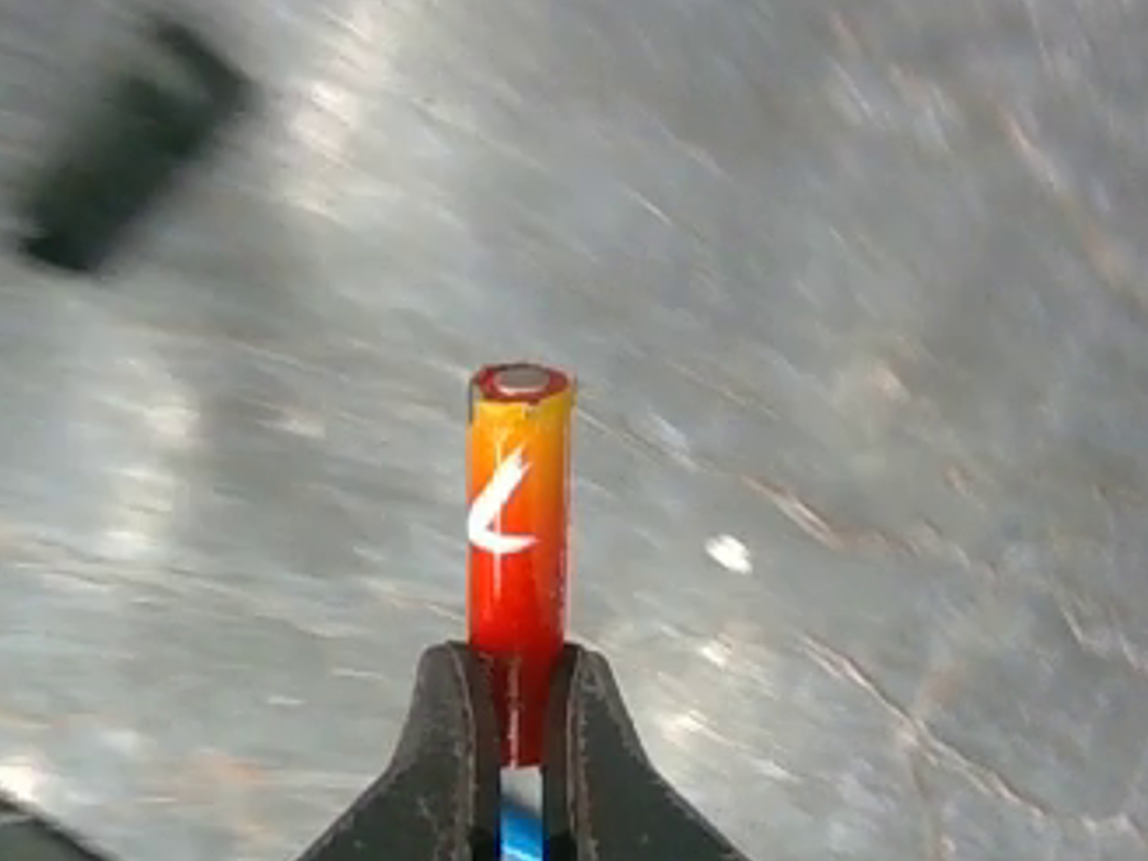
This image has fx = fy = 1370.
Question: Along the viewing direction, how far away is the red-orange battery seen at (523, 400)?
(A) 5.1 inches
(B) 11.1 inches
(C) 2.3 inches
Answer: (A) 5.1 inches

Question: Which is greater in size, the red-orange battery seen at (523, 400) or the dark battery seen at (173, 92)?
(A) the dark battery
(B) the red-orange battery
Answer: (A) the dark battery

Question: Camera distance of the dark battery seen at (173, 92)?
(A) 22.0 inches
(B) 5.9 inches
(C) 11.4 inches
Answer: (C) 11.4 inches

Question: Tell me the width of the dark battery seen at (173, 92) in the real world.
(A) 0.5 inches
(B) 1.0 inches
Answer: (B) 1.0 inches

